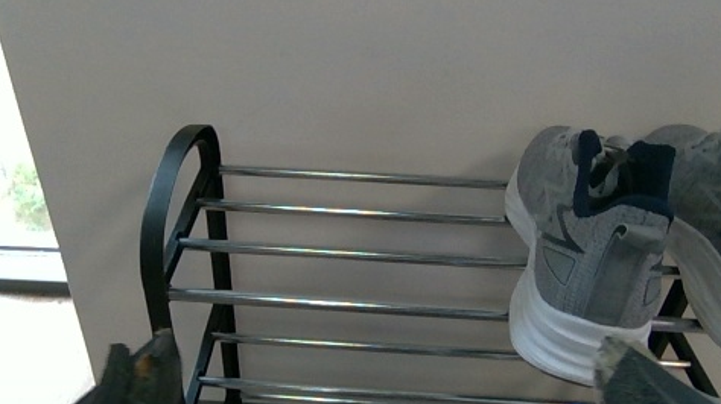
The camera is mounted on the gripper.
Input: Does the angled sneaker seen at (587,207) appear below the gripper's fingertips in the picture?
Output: no
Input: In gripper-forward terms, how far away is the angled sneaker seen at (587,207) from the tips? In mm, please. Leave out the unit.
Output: 200
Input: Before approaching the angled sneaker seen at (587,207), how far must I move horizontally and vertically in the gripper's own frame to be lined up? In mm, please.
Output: 127 to the right, 81 down
